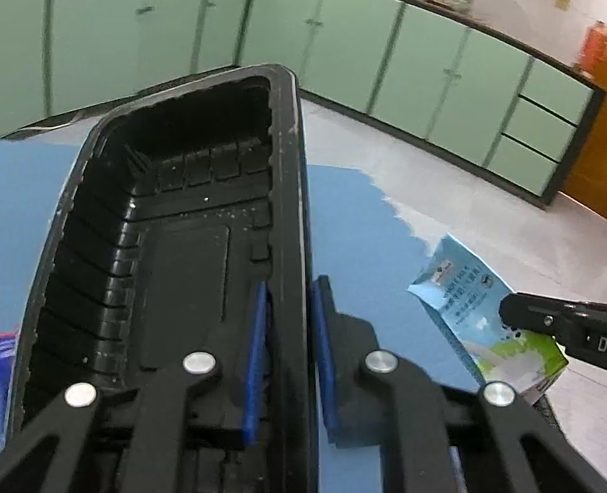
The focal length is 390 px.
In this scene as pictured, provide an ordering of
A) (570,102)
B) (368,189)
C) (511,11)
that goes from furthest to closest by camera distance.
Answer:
(511,11)
(570,102)
(368,189)

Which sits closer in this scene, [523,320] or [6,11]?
[523,320]

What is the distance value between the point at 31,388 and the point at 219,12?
224.0 centimetres

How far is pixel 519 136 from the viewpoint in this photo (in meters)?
1.77

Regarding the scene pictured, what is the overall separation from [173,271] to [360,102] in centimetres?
211.9

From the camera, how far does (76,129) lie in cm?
139.5

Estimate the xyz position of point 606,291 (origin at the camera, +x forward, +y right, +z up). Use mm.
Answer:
(1446, 1463, -271)

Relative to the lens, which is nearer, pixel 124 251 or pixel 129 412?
pixel 129 412

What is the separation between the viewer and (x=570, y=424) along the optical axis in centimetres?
85.6

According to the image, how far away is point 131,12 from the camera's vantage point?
1.33 metres

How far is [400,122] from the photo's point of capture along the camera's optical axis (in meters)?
2.04

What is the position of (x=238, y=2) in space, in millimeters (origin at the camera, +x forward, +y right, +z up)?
(1940, -386, 1439)

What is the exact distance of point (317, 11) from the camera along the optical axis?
1.89 m

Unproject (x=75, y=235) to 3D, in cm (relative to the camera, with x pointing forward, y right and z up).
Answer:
(16.3, -11.0, 0.3)

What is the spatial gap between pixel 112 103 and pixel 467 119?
5.983ft

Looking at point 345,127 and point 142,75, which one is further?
point 345,127

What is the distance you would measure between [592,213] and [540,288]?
137.9 centimetres

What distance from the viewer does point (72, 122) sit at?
1419 mm

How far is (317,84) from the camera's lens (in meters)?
2.14

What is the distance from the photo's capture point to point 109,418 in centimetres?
6.7

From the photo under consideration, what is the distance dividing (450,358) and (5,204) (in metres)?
0.46

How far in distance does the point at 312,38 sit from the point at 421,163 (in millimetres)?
953

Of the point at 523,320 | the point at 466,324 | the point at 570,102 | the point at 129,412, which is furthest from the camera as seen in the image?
the point at 570,102
